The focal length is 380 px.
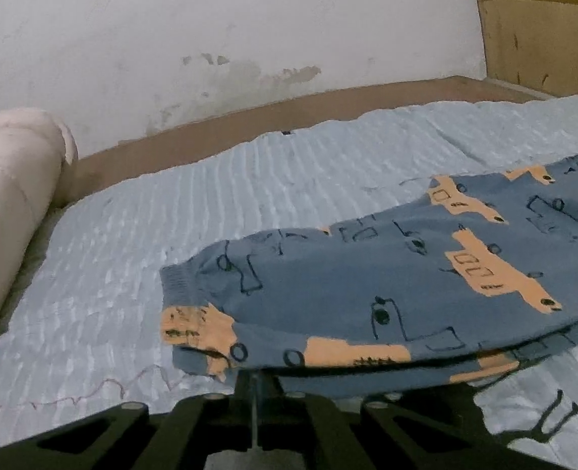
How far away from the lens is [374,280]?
0.650 ft

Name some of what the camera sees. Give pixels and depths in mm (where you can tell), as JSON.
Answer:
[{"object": "white wall", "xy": [200, 15], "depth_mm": 1181}, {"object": "blue pants", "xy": [402, 293], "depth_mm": 189}, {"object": "light blue bedspread", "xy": [200, 202], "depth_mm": 437}, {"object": "wooden panel", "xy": [568, 25]}]

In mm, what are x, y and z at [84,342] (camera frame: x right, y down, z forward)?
(-156, 79, 247)

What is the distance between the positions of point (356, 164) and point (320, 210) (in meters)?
0.12

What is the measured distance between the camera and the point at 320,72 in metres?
1.34

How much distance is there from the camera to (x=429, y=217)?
0.28m

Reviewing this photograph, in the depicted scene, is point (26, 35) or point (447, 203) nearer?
point (447, 203)

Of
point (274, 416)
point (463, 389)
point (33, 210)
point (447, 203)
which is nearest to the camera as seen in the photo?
point (274, 416)

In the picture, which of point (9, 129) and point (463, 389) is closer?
point (463, 389)

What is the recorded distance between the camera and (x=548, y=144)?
0.41 meters

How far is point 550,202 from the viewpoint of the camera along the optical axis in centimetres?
26.7

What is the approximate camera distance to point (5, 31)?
102.7 centimetres

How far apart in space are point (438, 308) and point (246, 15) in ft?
4.43

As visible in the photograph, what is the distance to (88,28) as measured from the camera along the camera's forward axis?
3.666 feet

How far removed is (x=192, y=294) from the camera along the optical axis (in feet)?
0.68

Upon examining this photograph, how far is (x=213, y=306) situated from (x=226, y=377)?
41 mm

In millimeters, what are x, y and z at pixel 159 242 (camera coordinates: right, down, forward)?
(-132, 6, 369)

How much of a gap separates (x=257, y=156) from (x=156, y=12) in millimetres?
1027
